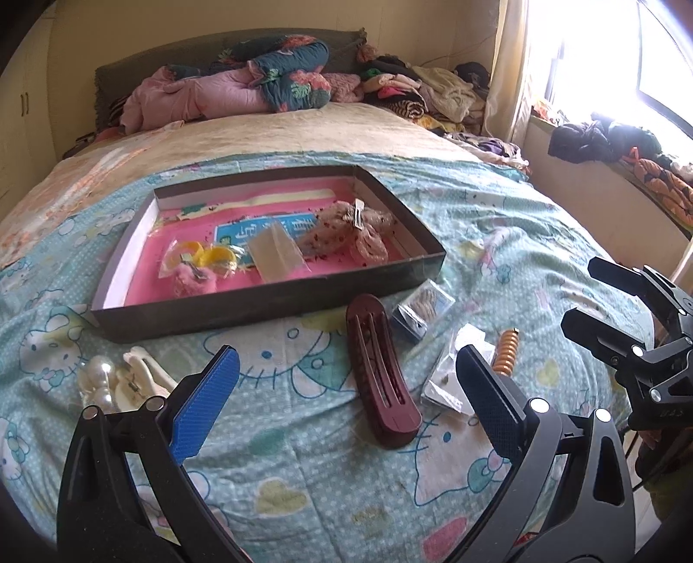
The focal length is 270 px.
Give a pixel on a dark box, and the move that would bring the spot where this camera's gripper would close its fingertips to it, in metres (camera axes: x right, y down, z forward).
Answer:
[269,303], offset (-0.054, -0.016, 0.051)

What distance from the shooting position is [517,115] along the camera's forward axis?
1308mm

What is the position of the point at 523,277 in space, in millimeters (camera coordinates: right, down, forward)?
(204, 2, 258)

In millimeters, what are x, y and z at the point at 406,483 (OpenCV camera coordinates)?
(36, 124, 121)

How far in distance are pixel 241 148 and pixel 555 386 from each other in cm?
67.3

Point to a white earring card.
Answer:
[451, 377]

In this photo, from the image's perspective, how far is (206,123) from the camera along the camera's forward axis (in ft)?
2.89

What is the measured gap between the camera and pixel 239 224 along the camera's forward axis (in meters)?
0.29

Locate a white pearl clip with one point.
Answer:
(126,381)

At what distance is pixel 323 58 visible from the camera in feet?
3.50

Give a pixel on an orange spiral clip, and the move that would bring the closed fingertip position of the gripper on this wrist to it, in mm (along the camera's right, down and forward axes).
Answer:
(507, 351), offset (131, 26, 51)

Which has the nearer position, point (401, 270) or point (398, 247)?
point (401, 270)

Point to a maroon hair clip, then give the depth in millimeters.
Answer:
(381, 373), 166 millimeters

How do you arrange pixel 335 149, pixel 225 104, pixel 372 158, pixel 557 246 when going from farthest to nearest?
pixel 225 104 > pixel 335 149 > pixel 372 158 > pixel 557 246

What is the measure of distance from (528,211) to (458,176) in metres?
0.17

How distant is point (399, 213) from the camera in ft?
0.94

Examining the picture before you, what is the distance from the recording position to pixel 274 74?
0.94 m

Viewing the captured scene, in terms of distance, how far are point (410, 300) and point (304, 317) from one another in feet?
0.26

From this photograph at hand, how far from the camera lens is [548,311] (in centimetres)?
22.9

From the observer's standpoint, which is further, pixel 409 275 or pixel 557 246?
pixel 557 246

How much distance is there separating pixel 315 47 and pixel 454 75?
1167 millimetres

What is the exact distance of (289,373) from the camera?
16.9 cm
